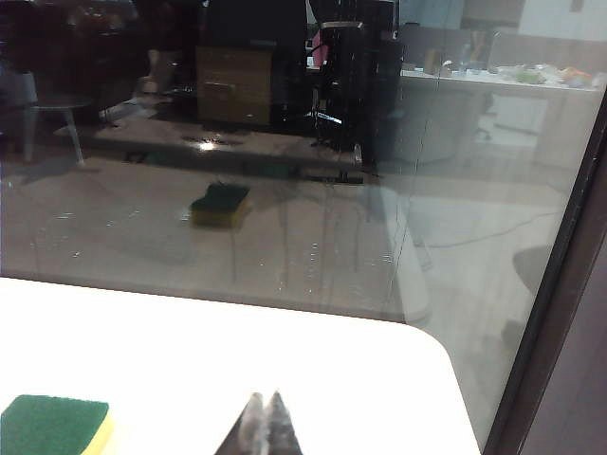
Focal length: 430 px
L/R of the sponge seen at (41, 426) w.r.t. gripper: left
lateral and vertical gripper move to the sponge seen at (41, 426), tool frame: 17.4 cm to the left, 18.5 cm down
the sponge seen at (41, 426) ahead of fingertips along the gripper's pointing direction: 11.1 cm
